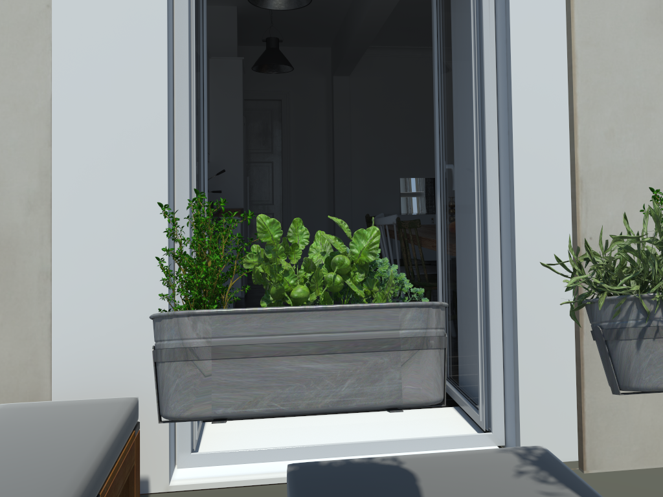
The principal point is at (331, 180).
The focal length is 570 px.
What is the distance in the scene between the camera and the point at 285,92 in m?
7.94

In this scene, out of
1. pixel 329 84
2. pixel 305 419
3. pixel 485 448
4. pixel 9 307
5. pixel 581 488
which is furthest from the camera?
pixel 329 84

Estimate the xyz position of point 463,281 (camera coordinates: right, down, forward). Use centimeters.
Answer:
(275, 209, 1185)

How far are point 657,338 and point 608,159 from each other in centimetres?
120

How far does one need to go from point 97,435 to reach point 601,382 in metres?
1.61

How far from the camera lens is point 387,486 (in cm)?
113

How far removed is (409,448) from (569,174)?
1160 mm

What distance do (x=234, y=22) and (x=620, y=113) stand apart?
500 centimetres

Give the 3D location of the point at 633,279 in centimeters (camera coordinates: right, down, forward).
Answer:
(52, 17, 99)

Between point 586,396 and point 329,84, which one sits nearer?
point 586,396

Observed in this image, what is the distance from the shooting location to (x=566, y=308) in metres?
2.06

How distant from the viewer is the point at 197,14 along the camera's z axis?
11.3 ft

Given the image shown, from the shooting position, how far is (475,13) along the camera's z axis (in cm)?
225

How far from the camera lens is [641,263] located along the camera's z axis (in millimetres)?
1002

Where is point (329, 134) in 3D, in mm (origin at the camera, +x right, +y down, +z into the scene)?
(-32, -652, 8028)

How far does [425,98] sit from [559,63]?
6.20 m

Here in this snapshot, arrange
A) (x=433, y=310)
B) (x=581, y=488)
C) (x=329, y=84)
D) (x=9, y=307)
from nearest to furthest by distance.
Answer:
1. (x=433, y=310)
2. (x=581, y=488)
3. (x=9, y=307)
4. (x=329, y=84)

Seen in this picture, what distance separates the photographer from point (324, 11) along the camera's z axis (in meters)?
6.54

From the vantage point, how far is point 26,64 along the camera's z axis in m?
1.77

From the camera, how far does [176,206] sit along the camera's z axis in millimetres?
2011

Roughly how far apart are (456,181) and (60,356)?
10.9 metres

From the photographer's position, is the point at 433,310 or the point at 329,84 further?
the point at 329,84

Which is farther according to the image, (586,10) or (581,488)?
(586,10)
